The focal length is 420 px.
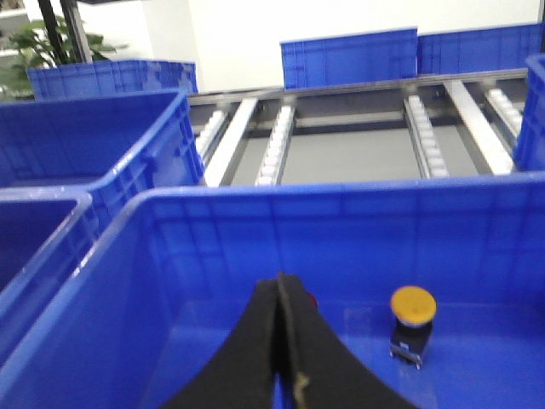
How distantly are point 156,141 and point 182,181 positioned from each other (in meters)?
0.11

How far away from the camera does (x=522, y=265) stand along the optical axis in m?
0.42

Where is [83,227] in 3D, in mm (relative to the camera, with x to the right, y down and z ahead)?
(-190, 33, 432)

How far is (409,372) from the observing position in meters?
0.41

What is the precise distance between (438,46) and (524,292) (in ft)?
4.69

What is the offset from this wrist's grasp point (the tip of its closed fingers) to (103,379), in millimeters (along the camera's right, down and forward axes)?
(-143, 124, 240)

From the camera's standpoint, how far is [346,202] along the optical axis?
0.40 metres

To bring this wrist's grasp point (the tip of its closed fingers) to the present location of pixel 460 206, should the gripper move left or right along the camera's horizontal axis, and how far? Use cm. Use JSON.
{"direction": "right", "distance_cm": 17.3}

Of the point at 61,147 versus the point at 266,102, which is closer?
the point at 61,147

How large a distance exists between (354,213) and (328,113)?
69.1 cm

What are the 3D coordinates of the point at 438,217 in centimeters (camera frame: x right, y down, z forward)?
(16.0, 2.2, 39.9)

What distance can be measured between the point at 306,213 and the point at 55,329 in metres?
0.23

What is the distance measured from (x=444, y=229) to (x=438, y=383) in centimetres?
14.4

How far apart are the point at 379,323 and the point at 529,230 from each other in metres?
0.17

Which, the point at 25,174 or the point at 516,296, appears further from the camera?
the point at 25,174

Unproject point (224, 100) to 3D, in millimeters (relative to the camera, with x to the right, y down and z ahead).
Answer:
(-120, -247, 1104)

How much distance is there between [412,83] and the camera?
1.02m

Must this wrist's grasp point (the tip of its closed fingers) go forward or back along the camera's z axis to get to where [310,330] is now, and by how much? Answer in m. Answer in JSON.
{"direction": "back", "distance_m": 0.032}

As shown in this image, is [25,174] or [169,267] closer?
[169,267]

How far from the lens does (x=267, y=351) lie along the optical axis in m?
0.08

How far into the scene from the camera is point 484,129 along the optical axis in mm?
777

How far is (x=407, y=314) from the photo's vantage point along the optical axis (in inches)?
14.61

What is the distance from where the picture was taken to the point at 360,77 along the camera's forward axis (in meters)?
1.39

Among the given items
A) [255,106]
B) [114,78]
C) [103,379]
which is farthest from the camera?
[114,78]

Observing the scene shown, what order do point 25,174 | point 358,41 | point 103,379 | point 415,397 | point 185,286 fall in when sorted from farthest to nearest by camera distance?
point 358,41, point 25,174, point 185,286, point 415,397, point 103,379

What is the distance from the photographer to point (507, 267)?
1.379ft

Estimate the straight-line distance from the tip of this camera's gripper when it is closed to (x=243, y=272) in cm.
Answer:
36.4
